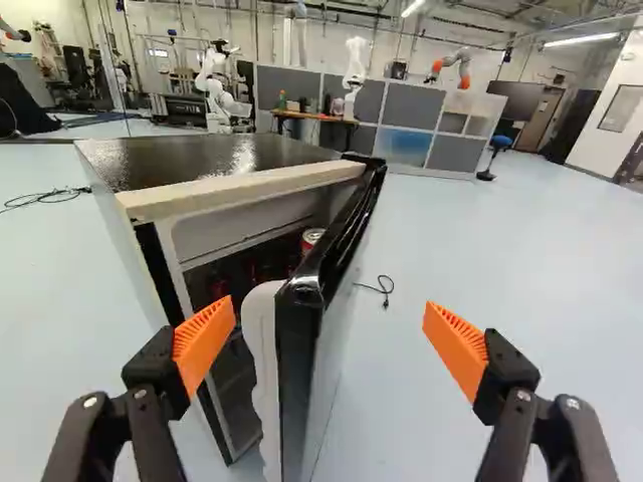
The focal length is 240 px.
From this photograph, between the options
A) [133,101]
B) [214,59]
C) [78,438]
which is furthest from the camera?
[133,101]

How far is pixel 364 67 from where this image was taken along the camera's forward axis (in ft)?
8.191

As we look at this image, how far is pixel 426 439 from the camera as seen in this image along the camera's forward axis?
758mm

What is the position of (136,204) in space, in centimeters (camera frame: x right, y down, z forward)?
(-20.8, -5.2, 25.0)

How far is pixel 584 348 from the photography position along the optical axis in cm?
116.4

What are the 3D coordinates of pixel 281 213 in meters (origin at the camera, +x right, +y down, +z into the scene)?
(-0.110, -0.086, 0.522)

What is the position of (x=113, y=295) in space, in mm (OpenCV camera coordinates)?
(-1028, 199, 1102)

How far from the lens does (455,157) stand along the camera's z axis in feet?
12.019

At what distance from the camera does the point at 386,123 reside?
11.070ft

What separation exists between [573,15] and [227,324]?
988.7 cm

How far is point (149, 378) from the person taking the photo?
0.105 m

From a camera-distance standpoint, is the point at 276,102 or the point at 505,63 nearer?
the point at 276,102

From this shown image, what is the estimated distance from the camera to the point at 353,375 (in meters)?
0.916

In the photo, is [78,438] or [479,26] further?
[479,26]

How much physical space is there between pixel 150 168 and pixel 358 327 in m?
0.986

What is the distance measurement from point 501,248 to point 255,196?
224.4 centimetres

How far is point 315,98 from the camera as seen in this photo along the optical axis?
300.8 centimetres

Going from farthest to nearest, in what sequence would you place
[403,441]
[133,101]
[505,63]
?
1. [505,63]
2. [133,101]
3. [403,441]

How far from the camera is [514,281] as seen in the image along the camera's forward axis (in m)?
1.600

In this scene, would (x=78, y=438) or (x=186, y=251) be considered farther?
(x=186, y=251)

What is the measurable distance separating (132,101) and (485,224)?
26.794ft

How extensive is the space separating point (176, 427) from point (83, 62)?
318.44 inches

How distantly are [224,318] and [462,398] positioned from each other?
104.1cm
